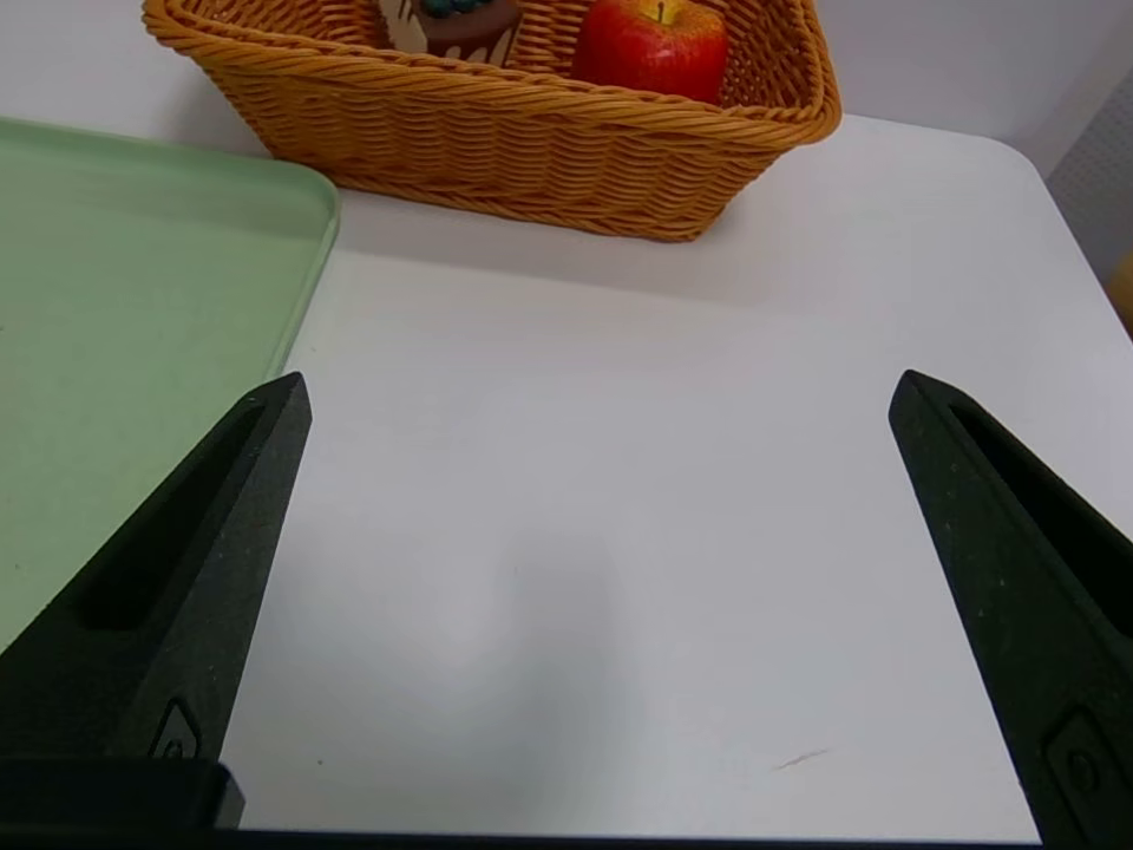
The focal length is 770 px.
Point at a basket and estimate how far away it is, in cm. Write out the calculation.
Position in the image: (517, 143)
Endpoints: (246, 120), (838, 120)
Size in the image = 838 − 246 = 592 px
Physical size ≈ 26.2 cm
Distance = focal length × physical size / size in the image = 770 × 26.2 / 592 = 34.1 cm
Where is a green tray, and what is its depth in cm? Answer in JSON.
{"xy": [45, 281], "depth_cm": 32.1}
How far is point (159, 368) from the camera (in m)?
0.300
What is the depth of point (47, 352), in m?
0.298
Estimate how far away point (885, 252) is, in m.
0.418
